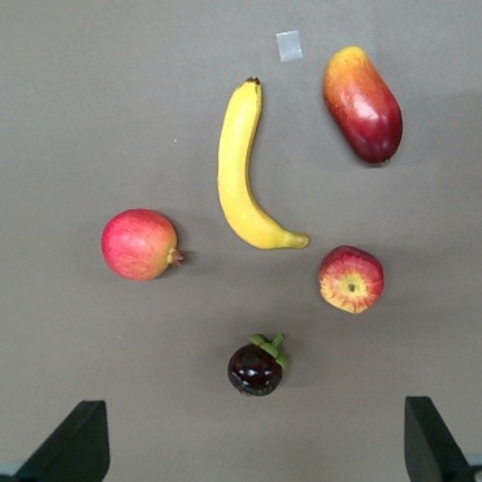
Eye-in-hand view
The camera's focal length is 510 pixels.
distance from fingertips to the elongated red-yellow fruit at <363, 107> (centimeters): 37.8
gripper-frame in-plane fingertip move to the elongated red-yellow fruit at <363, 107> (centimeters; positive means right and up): [8.0, 14.3]
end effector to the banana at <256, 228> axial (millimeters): 379
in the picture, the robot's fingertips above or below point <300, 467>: above
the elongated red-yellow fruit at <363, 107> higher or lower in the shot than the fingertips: higher
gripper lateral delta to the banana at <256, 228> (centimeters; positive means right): -2.7
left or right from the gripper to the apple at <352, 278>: right
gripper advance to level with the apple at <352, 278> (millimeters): 350
